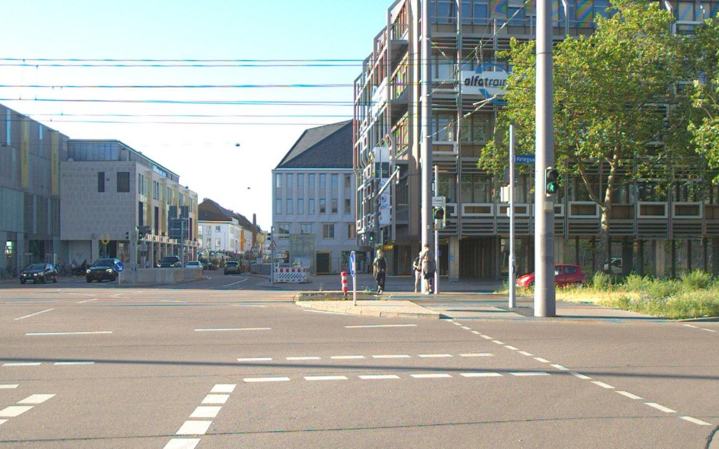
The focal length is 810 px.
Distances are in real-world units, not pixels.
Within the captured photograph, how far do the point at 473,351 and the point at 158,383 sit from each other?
5189mm

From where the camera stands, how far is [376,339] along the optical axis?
1384 cm

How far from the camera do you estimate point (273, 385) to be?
9.17m

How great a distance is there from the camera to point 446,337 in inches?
561

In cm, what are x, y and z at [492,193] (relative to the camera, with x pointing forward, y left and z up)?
(5664, -927, 206)

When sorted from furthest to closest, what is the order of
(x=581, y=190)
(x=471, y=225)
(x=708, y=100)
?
(x=581, y=190)
(x=471, y=225)
(x=708, y=100)

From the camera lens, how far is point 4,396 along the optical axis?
8.46 m

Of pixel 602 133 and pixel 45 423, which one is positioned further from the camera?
pixel 602 133

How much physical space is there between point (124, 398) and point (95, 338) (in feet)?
19.4

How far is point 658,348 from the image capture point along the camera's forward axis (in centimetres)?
1311

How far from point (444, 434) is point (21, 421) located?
3.84 meters

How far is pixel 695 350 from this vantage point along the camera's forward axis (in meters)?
13.1

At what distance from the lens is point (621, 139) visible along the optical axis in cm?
5328

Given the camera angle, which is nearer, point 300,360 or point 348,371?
point 348,371

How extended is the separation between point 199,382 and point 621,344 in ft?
24.6

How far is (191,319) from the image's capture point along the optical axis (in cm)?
1724

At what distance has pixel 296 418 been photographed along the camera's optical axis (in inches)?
293

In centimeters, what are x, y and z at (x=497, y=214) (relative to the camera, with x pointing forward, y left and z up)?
(5597, -952, 63)

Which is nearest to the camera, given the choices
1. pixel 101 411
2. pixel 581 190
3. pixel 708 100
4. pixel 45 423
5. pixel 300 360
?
pixel 45 423

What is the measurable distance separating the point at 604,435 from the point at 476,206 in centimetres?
4994

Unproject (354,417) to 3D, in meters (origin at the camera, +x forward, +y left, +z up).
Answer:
(7.57, 0.05, -1.73)

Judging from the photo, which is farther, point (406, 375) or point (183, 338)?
point (183, 338)

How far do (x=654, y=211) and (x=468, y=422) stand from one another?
54178mm
